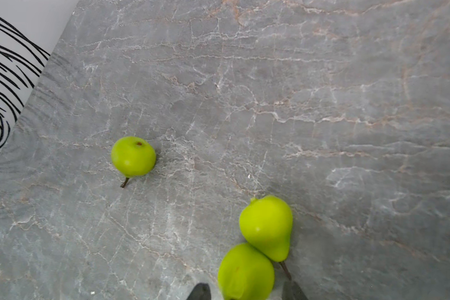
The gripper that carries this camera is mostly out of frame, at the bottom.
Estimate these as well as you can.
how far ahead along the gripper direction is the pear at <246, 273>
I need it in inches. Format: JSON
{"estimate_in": 0.6}
